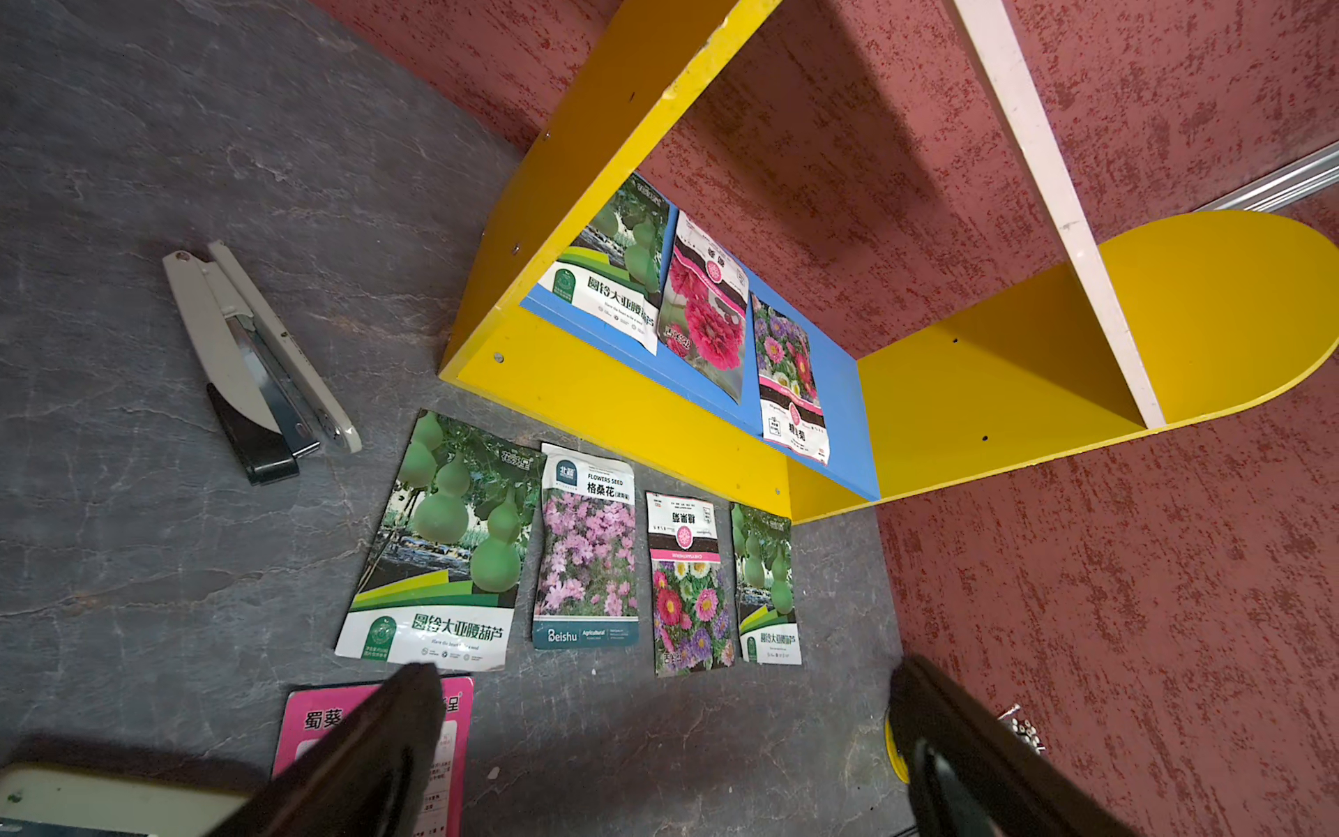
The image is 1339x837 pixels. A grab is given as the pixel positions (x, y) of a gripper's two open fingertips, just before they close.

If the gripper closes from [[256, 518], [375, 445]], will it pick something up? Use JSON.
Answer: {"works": false, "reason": "off_balance"}

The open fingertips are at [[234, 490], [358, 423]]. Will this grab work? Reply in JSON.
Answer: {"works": false, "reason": "off_balance"}

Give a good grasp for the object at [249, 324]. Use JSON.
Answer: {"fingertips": [[179, 431], [316, 356]]}

